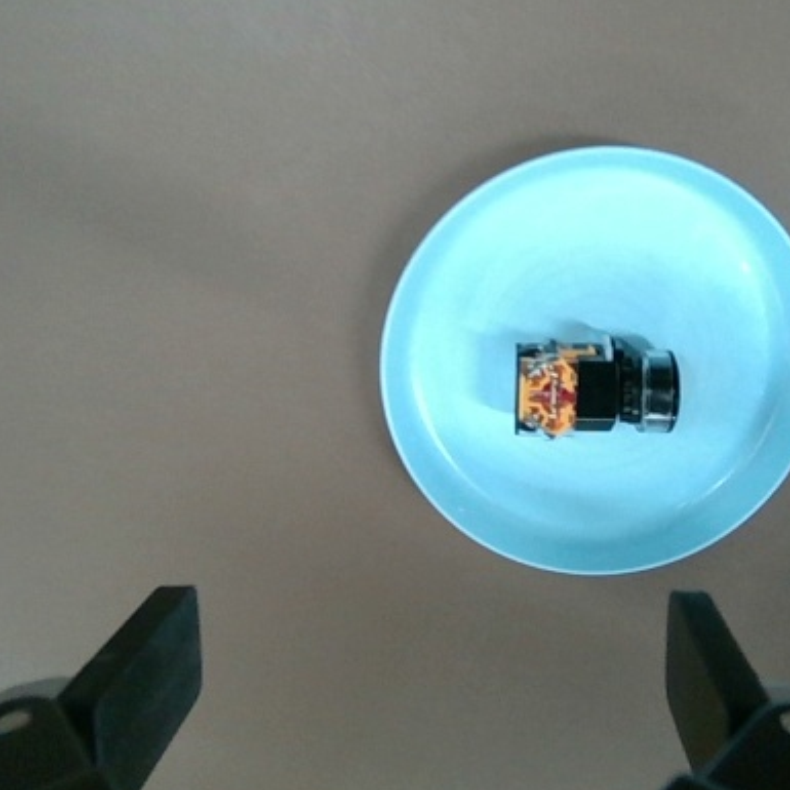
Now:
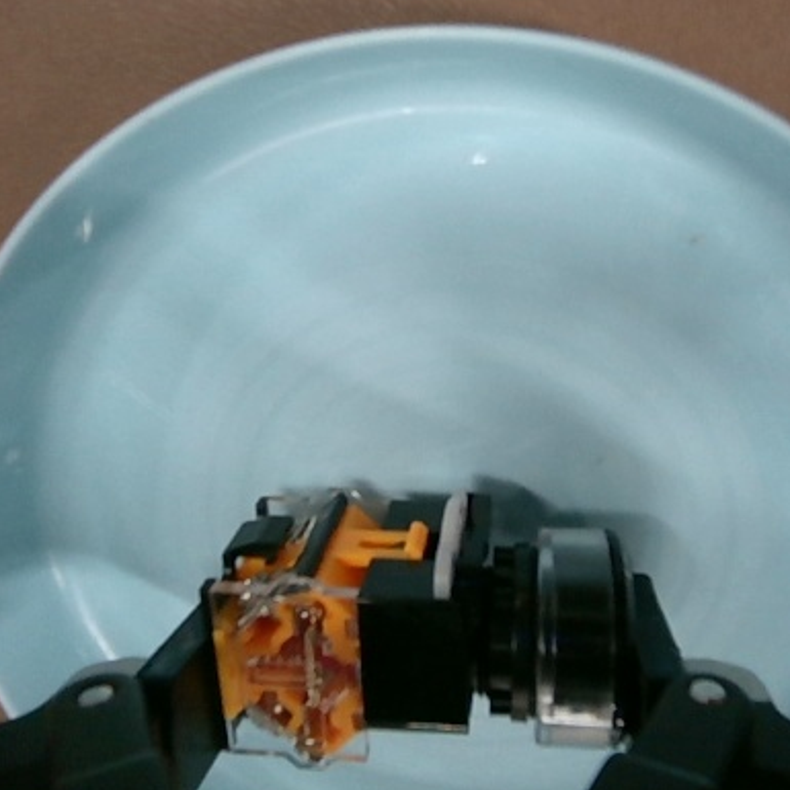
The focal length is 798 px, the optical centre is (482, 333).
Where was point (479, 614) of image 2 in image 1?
[620, 373]
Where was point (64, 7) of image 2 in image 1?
[434, 140]
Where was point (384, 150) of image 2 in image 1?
[569, 193]
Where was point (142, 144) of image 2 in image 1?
[485, 192]
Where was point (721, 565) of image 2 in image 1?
[708, 366]
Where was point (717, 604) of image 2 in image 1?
[708, 386]
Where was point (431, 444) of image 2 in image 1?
[583, 318]
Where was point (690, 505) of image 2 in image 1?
[694, 339]
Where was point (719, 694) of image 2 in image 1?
on the gripper
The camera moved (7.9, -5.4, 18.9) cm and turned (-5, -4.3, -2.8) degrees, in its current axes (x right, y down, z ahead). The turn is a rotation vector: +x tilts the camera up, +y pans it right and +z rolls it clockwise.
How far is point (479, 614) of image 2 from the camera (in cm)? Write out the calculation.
Same point in image 1: (620, 373)
Lens distortion: small
With the camera's turn undone = (620, 373) rotated by (5, 4.3, 2.8) degrees = (682, 312)
Disparity in y = 312 - 614 = -302 px
Pixels from centre = 312 - 333 = -21 px
Depth = (focal length * move down - pixels from centre * move ahead) / disparity = (798 * (-5.4) - (-21) * 18.9) / (-302) = (-4309.2 - (-396.9)) / (-302) = -3912.3 / (-302) = 13.0 cm
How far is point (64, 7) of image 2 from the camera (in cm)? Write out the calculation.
Same point in image 1: (434, 140)
Lens distortion: small
With the camera's turn undone = (434, 140) rotated by (5, 4.3, 2.8) degrees = (505, 64)
Disparity in x = 505 - 64 = 441 px
Pixels from centre = 505 - 482 = 23 px
Depth = (focal length * move right - pixels from centre * move ahead) / disparity = (798 * 7.9 - 23 * 18.9) / 441 = (6304.2 - 434.7) / 441 = 5869.5 / 441 = 13.3 cm
